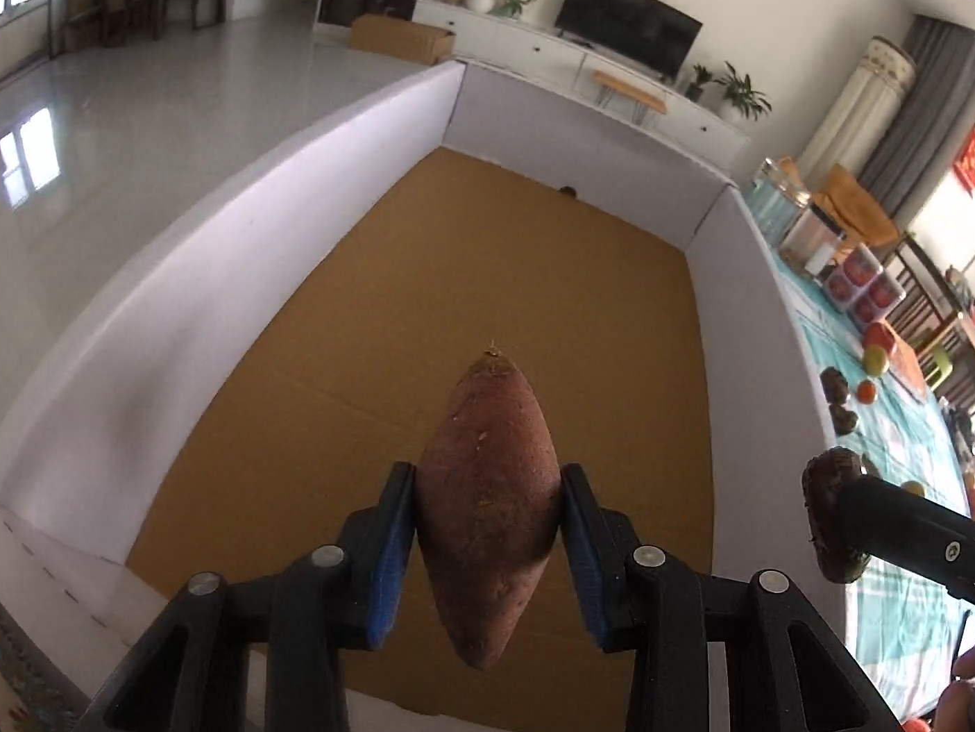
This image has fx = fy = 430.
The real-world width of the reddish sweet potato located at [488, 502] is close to 3 cm.
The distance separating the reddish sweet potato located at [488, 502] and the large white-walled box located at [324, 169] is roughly 19 cm.
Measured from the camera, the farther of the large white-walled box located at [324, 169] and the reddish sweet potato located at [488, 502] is the large white-walled box.
